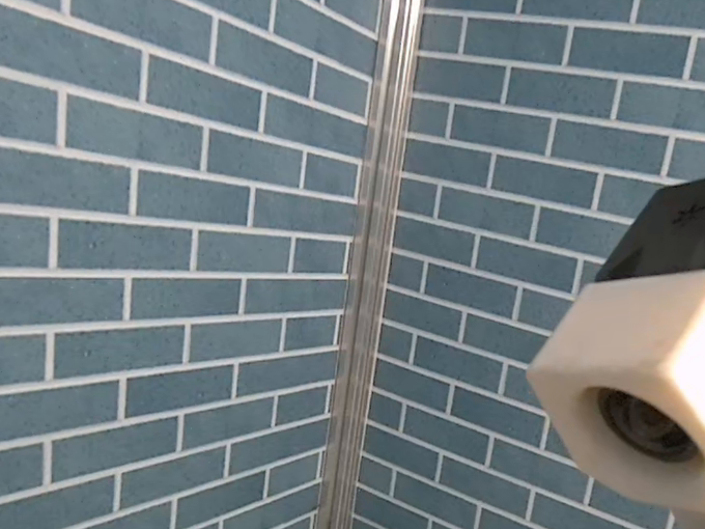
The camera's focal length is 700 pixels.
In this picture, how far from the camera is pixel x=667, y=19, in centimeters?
65.4 centimeters from the camera.
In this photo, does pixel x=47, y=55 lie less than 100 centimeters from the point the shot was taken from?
yes
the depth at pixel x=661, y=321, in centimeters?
Its depth is about 8.2 centimeters.
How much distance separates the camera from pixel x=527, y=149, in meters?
Approximately 0.748 meters.
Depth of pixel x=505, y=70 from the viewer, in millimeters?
Looks like 765 millimeters.
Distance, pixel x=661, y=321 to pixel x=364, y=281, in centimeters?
About 77.9 centimeters apart.
